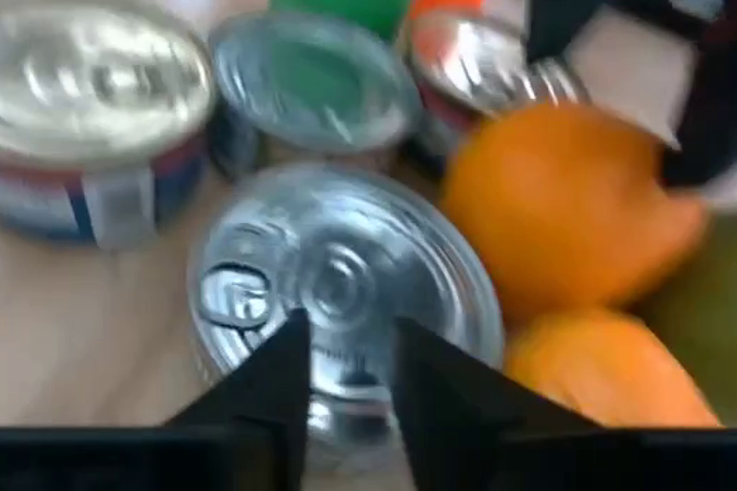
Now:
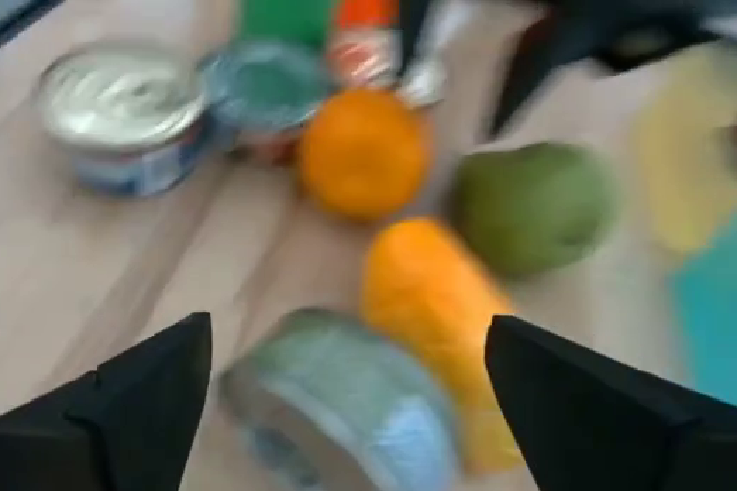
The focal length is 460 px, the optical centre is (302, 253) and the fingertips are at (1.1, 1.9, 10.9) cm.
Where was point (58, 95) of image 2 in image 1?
out of view
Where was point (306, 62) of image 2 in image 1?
[378, 49]
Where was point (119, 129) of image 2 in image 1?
[61, 127]
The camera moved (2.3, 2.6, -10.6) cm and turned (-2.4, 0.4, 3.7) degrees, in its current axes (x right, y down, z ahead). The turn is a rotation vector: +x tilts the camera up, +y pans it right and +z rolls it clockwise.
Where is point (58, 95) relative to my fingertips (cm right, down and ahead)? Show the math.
Match in image 1: out of view, so can't triangulate
Depth by eye ≈ 23.1 cm
Right of the camera ≈ -12.4 cm
Down from the camera ≈ -8.0 cm
From the fingertips = (right, down, depth) - fingertips = (-12.4, -8.0, 23.1) - (1.1, 1.9, 10.9) = (-13.5, -9.9, 12.2) cm
Would closing now pinch that exact spot? no
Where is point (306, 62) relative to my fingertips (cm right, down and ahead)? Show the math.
Match in image 1: (378, 49)
Lens distortion: small
With the camera's turn undone = (378, 49) rotated by (2.4, -0.4, -3.7) degrees = (362, 21)
Disparity in x = 362 - 306 = 56 px
Pixels from centre = 362 - 302 = 60 px
Depth = (focal length · move right - pixels from centre · move ahead) / disparity = (460 · 2.3 - 60 · (-10.6)) / 56 = (1058 - (-636)) / 56 = 1694 / 56 = 30.2 cm
Right of the camera = (x - centre x) · depth / focal length = (306 - 302) · 30.2 / 460 = 0.3 cm
Down from the camera = (y - centre y) · depth / focal length = (62 - 253) · 30.2 / 460 = -12.5 cm
From the fingertips = (right, down, depth) - fingertips = (0.3, -12.5, 30.2) - (1.1, 1.9, 10.9) = (-0.8, -14.4, 19.3) cm
Would closing now pinch that exact spot? no
